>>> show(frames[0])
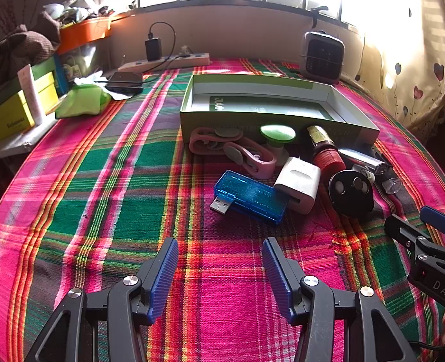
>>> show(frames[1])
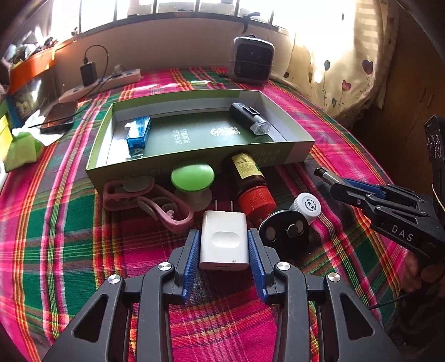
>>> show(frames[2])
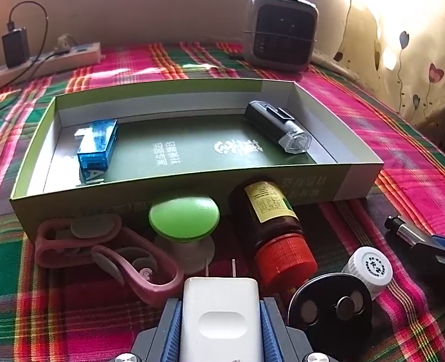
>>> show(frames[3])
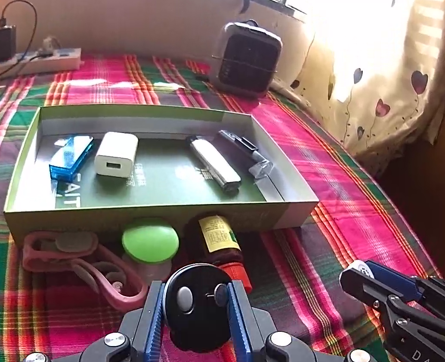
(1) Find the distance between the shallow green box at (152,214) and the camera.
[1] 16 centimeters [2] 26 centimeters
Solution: 1
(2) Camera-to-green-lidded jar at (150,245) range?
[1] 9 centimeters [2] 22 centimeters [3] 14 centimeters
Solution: 3
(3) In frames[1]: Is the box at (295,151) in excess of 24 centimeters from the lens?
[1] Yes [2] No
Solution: 2
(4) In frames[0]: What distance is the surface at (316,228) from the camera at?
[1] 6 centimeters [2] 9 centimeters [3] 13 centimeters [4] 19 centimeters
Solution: 3
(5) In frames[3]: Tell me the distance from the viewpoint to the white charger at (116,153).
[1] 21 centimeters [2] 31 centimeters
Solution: 1
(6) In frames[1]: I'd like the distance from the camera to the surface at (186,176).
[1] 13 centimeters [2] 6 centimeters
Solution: 1
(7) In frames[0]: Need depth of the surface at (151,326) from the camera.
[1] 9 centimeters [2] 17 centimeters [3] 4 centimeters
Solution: 1
